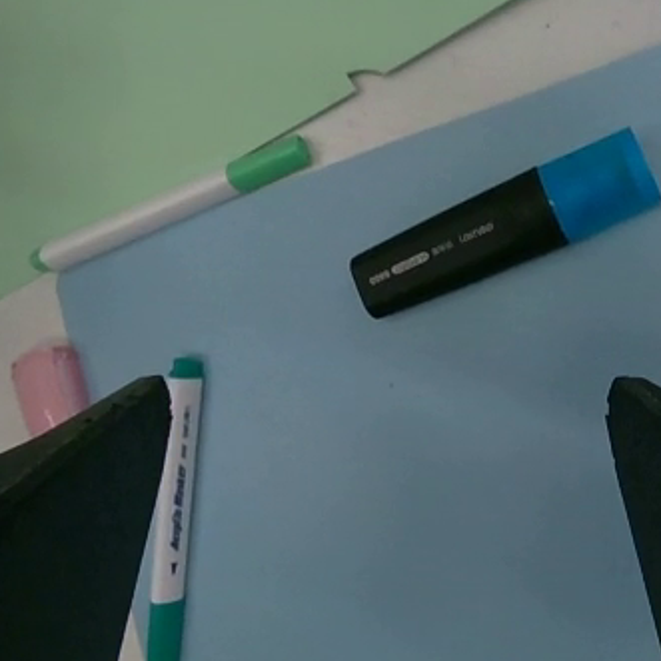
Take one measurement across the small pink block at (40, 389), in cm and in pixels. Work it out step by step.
Actual size ≈ 2.8 cm
Opposite edges: (16, 396), (82, 379)
Size in the image = √((82 - 16)² + (396 - 379)²) = 68 px
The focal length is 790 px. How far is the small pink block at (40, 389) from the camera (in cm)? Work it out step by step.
Distance = focal length × actual size / size in the image = 790 × 2.8 / 68 = 32.5 cm
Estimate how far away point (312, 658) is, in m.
0.287
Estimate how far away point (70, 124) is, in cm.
32.2
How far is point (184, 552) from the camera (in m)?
0.298
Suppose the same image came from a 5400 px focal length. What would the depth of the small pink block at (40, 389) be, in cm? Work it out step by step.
Distance = focal length × actual size / size in the image = 5400 × 2.8 / 68 = 222.4 cm
